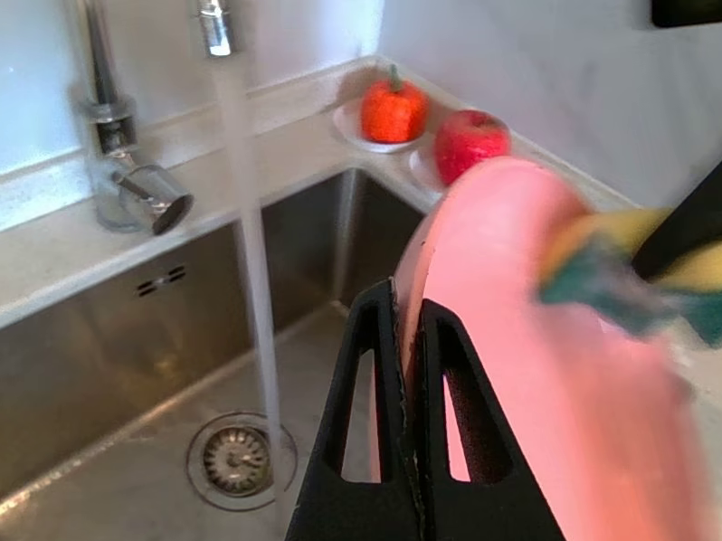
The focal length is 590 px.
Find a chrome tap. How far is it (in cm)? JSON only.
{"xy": [143, 200], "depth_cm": 45.1}
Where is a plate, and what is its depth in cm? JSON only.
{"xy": [347, 114], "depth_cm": 69.8}
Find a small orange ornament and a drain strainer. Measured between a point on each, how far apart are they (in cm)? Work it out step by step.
Small orange ornament: at (396, 100), depth ≈ 64.0 cm
Drain strainer: at (231, 455), depth ≈ 67.6 cm
Offset across the image ≈ 43.4 cm
Depth offset = 67.6 - 64.0 = 3.6 cm
Total distance = √(offset across the image² + depth offset²) = √(43.4² + 3.6²) = 43.5 cm
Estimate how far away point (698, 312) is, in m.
0.19
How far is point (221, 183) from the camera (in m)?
0.60
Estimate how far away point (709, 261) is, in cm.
17.8
